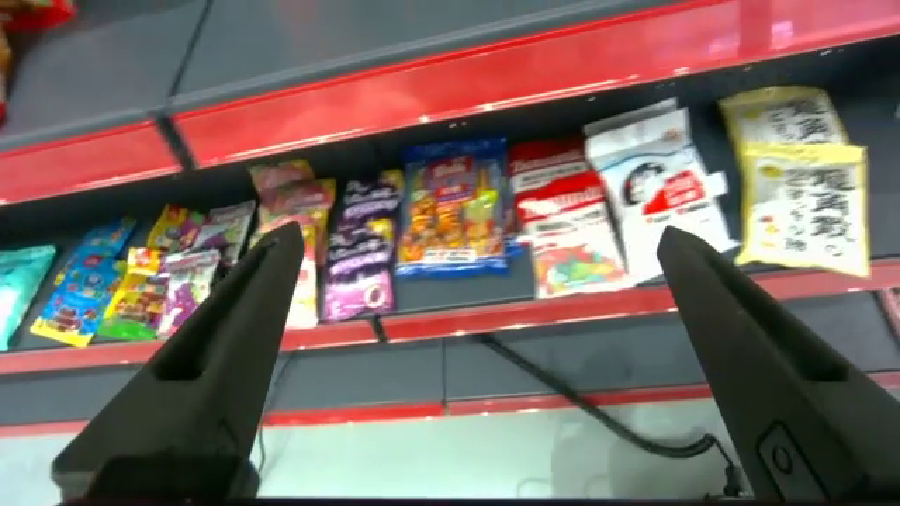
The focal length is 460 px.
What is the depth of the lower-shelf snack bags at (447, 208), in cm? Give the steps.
True size ≈ 16.1 cm
Endpoints: (405, 208), (511, 208)
Size in the image = 511 − 405 = 106 px
Depth = focal length × true size / size in the image = 460 × 16.1 / 106 = 69.9 cm
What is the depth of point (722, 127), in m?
0.687
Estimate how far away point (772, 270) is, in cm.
58.0
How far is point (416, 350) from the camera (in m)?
1.059
